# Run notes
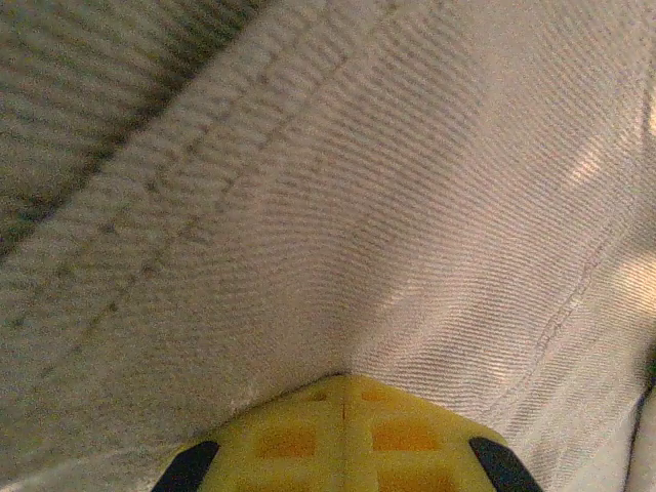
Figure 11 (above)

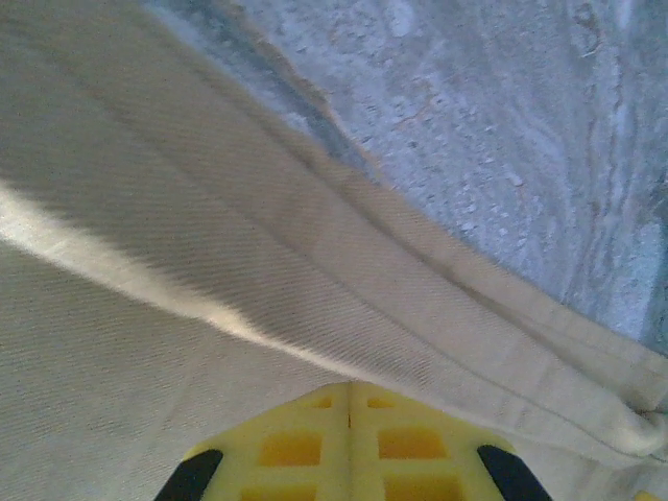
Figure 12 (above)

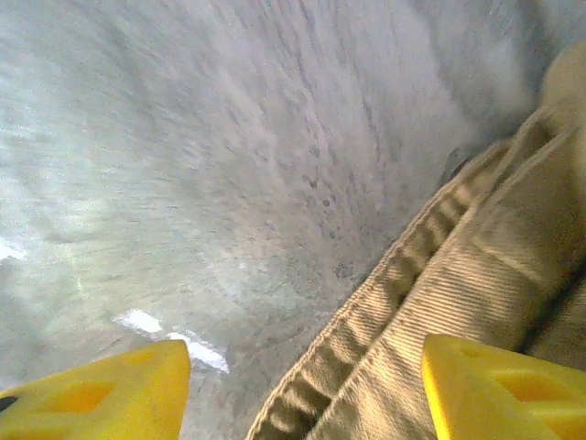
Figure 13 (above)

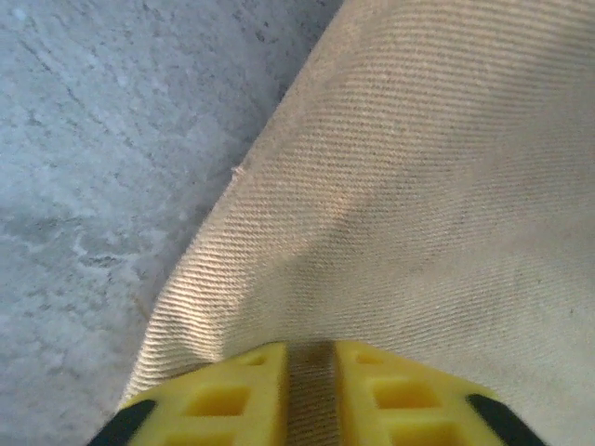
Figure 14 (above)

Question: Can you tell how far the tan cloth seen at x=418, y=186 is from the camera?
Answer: Approximately 10.8cm.

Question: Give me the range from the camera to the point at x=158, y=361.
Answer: It's 8.2cm away.

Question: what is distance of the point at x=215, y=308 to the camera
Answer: About 8.9cm from the camera.

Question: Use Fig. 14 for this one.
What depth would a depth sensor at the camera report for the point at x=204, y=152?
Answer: The point at x=204, y=152 sits about 8.6cm away.

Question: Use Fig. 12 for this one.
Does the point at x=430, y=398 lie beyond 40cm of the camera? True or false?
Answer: False

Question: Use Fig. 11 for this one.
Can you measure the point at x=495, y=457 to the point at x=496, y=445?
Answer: About 0.4cm, straight-line.

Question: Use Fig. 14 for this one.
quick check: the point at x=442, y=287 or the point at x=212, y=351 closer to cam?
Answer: The point at x=212, y=351, it seems.

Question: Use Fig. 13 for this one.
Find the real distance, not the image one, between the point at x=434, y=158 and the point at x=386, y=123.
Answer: It's about 2.5cm.

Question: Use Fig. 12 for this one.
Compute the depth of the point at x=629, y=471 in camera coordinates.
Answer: About 35.7cm.

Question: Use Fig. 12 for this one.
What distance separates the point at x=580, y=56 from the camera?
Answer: Depth: 16.8cm.

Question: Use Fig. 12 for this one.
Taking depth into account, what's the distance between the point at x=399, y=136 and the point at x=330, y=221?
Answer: Around 3.8cm.

